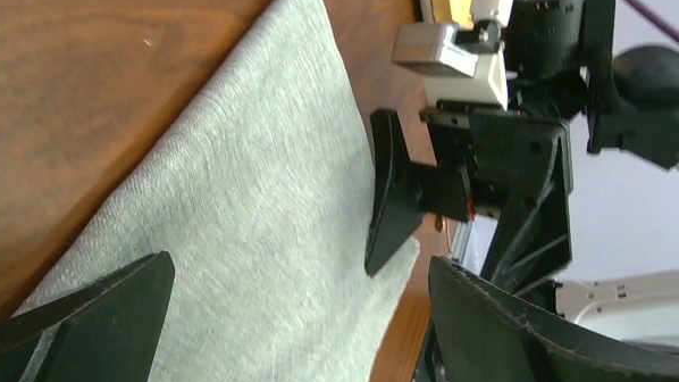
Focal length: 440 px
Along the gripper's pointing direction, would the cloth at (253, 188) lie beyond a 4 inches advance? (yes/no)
no
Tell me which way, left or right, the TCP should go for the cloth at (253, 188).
That's left.
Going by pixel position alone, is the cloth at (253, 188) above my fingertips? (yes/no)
Yes.
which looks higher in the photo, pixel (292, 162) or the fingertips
Pixel (292, 162) is higher in the photo.
